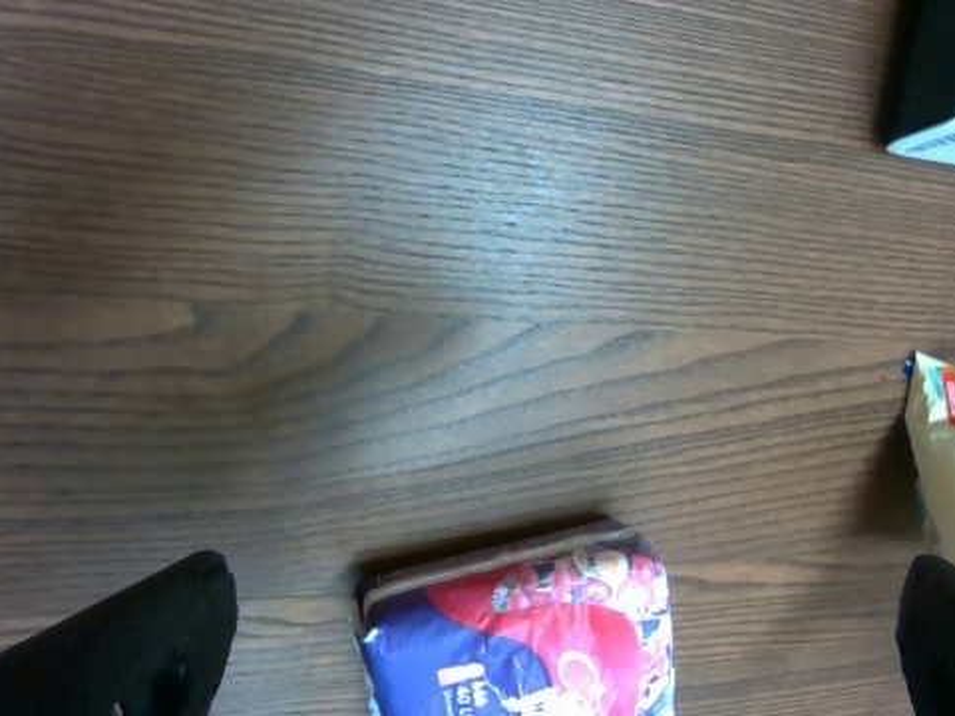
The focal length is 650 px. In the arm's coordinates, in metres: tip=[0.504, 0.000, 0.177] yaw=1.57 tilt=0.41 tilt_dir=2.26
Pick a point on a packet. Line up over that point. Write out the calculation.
Packet: pixel (522, 627)
Where the gripper would land: (415, 356)
Error right in the picture ≈ 0.030 m
Error up in the picture ≈ -0.094 m
Picture right, in the arm's axes = (cos(yaw), sin(yaw)) = (cos(1.57), sin(1.57)) = (0.001, 1.000)
Picture up, in the arm's axes = (-sin(yaw), cos(yaw)) = (-1.000, 0.001)
Move = error right · picture right + error up · picture up = 0.030 · (0.001, 1.000) + (-0.094) · (-1.000, 0.001) = (0.094, 0.030) m
New position = tip + move = (0.504, 0.000) + (0.094, 0.030) = (0.598, 0.030) m
Length of the move = √(0.094² + 0.030²) = 0.099 m
Lined up to begin with (within 0.02 m)? 0.099 ≥ 0.02, so no
